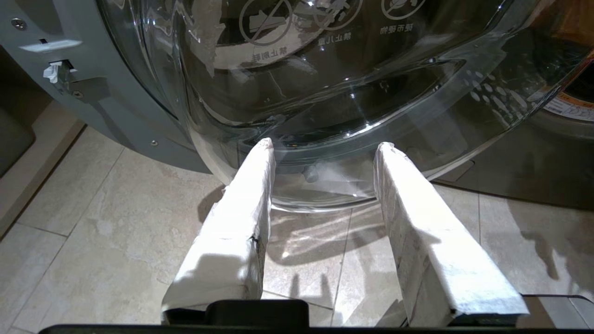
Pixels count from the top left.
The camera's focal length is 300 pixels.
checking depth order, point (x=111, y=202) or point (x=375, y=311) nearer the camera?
Point (x=375, y=311).
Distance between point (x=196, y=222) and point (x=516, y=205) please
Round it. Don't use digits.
Eighty-seven centimetres.
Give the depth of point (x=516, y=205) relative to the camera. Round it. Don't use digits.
Eighty-two centimetres.
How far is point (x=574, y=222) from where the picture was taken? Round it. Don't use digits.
Eighty centimetres.
